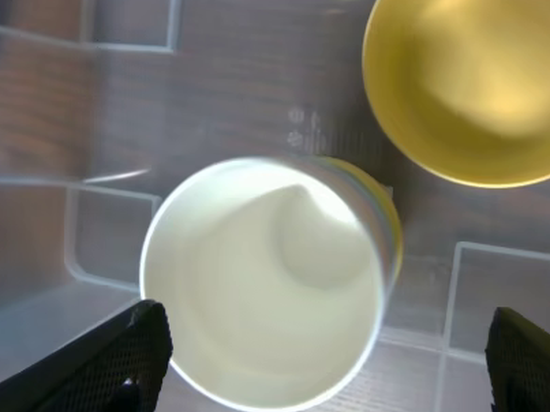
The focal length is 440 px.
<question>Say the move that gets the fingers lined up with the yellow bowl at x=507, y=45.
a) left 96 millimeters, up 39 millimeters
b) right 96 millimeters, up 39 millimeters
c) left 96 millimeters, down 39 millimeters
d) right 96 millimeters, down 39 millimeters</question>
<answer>b</answer>
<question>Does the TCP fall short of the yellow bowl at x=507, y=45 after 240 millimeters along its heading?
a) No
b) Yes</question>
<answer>a</answer>
